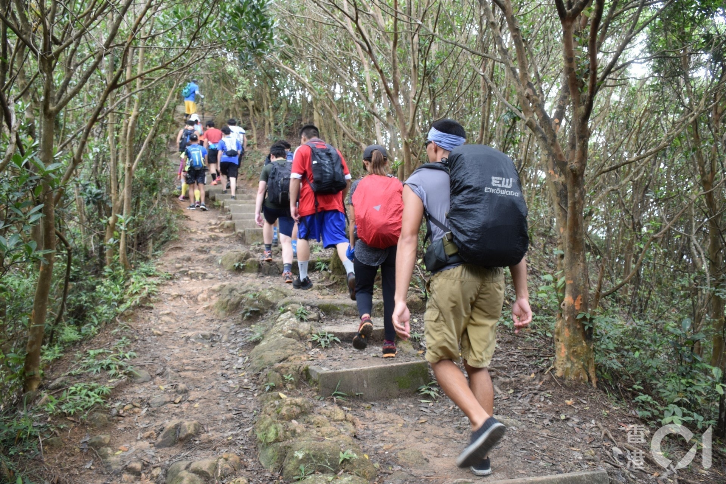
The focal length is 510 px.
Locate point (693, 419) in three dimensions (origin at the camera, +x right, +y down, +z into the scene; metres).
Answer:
(2.60, 1.40, 4.02)

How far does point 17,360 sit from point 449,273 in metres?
3.37

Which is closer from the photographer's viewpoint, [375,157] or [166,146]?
[375,157]

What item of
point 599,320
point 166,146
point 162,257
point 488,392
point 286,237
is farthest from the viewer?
point 166,146

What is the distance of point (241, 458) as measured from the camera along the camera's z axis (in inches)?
132

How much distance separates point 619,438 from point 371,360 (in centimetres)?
201

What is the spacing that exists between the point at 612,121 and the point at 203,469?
8.94m

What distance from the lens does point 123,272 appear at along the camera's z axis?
7.40 meters

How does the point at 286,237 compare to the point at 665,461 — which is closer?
the point at 665,461

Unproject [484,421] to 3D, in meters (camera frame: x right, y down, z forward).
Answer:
(0.63, 0.93, 2.65)

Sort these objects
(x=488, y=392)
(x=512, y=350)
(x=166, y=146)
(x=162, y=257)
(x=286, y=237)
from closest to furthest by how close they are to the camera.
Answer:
(x=488, y=392), (x=512, y=350), (x=286, y=237), (x=162, y=257), (x=166, y=146)

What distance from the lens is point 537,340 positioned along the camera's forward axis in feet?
17.5

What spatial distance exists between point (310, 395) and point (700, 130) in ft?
21.8

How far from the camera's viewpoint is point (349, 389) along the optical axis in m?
4.16

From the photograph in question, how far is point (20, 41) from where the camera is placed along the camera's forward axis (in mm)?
4129

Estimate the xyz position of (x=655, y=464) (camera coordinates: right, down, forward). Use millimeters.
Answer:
(1945, 1484, 3400)

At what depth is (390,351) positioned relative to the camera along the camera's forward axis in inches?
181

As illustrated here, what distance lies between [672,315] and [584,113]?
420 centimetres

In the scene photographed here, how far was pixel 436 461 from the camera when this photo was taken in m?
3.20

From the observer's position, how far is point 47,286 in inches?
163

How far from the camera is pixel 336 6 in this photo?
520 cm

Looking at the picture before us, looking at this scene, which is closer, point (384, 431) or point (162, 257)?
point (384, 431)

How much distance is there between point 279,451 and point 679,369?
358cm
